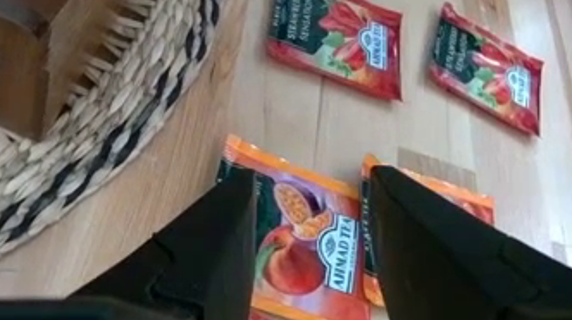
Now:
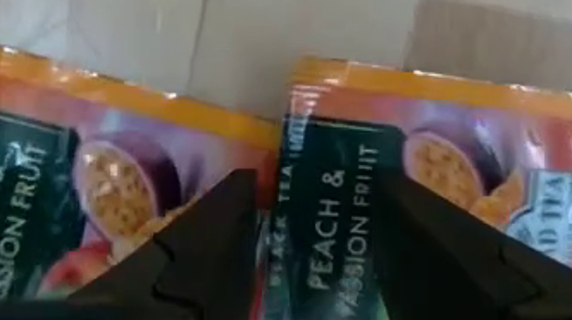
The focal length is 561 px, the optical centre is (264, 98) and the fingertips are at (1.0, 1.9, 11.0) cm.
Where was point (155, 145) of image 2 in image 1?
[306, 188]
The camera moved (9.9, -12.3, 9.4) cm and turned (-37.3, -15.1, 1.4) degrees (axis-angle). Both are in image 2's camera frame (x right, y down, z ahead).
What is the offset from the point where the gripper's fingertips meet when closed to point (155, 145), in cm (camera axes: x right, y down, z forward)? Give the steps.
Match in image 1: (306, 188)
Lens distortion: small
Without the rotation = (306, 188) rotated by (37.3, 15.1, -1.4) degrees = (480, -216)
Disparity in y = -216 - 145 = -361 px
Pixels from centre = -216 - 98 = -314 px
Depth = (focal length × move down - pixels from centre × move ahead) / disparity = (561 × (-12.3) - (-314) × 9.4) / (-361) = (-6900.3 - (-2951.6)) / (-361) = -3948.7 / (-361) = 10.9 cm
Right of the camera = (x - centre x) × depth / focal length = (155 - 264) × 10.9 / 561 = -2.1 cm
Down from the camera = (y - centre y) × depth / focal length = (145 - 98) × 10.9 / 561 = 0.9 cm
Offset = (right, down, depth) - fingertips = (-2.1, 0.9, 10.9) - (1.0, 1.9, 11.0) = (-3.1, -1.0, -0.1) cm
If I closed now, would that point be between the fingertips? maybe
